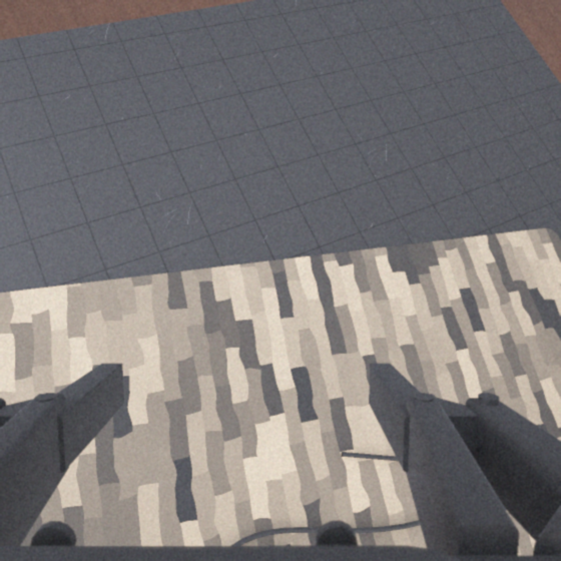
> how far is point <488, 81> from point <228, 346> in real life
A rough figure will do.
358 millimetres.
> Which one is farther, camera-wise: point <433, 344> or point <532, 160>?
Point <532, 160>.
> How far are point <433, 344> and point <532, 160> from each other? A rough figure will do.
213 millimetres.
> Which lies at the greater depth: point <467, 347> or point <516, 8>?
Point <516, 8>.
